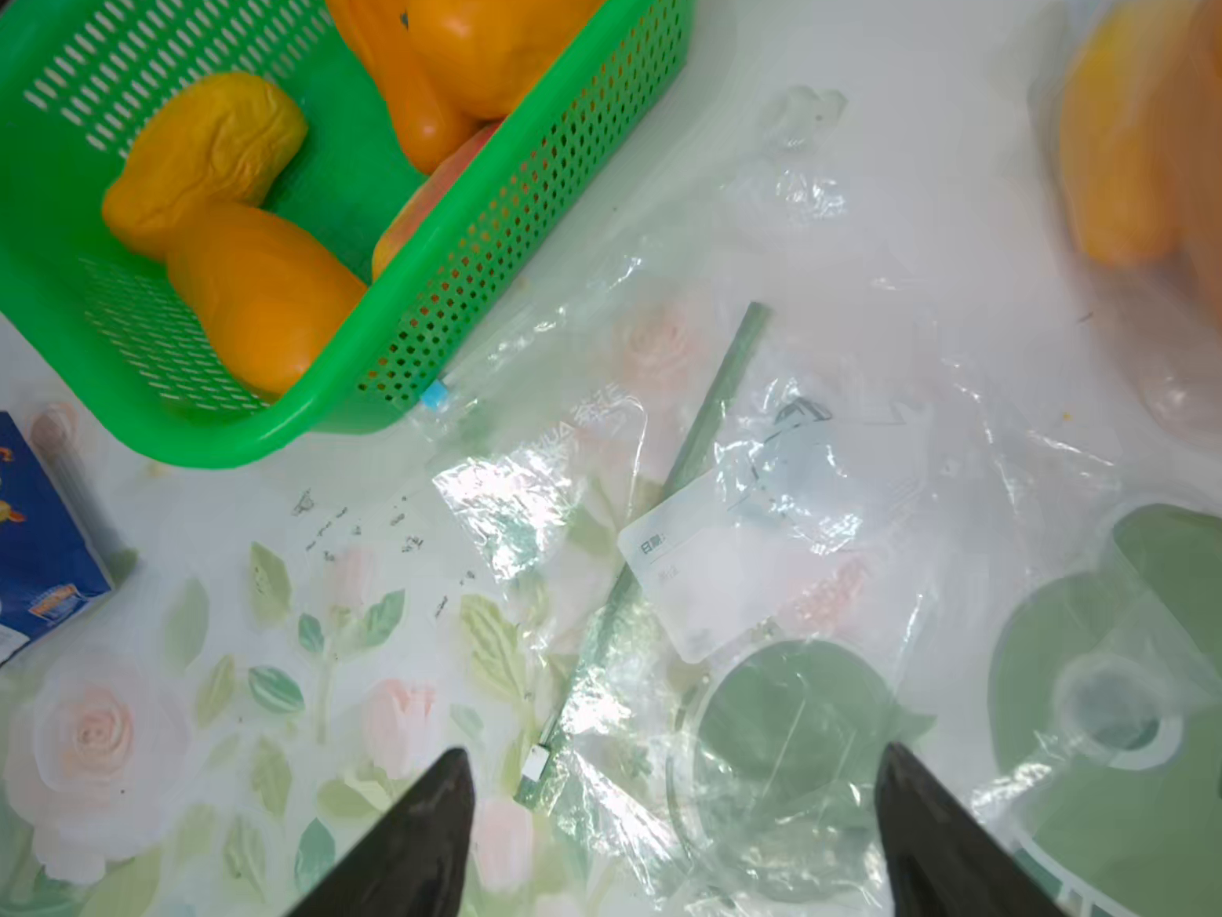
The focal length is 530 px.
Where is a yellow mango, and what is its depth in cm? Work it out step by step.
Position in the image: (224, 137)
Opposite edges: (125, 244), (277, 86)
Size in the image = √((277 - 125)² + (244 - 86)²) = 219 px
Real size ≈ 11.6 cm
Distance = focal length × real size / size in the image = 530 × 11.6 / 219 = 28.1 cm
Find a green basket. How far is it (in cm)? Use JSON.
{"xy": [99, 45], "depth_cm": 27.2}
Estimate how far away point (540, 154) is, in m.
0.24
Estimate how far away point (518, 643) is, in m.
0.27
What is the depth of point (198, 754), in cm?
27.4
